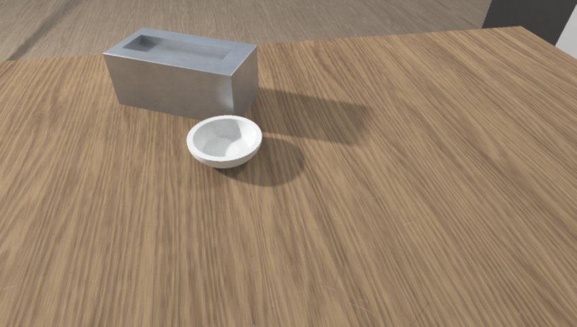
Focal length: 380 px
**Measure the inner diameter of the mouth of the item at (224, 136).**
0.043 m

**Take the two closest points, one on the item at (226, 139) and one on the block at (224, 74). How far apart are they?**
0.005 m

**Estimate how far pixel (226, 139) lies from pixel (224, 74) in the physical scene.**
0.046 m

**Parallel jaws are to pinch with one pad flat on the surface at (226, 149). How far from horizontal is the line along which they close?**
90°

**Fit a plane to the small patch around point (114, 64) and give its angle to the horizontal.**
90°

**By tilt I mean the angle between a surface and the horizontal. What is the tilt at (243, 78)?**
90°

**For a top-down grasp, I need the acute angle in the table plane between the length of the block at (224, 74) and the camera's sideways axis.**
17°

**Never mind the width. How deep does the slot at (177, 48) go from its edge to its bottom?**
0.007 m

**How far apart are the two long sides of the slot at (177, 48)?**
0.026 m

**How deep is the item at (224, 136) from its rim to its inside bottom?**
0.011 m

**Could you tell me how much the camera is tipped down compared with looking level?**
42°

